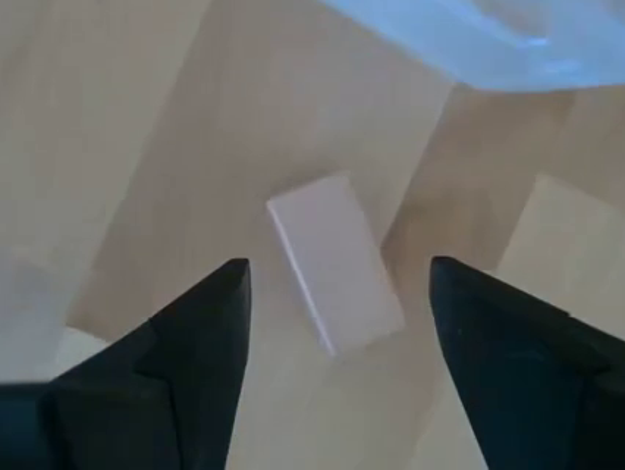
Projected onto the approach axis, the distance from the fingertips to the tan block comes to 6 cm.
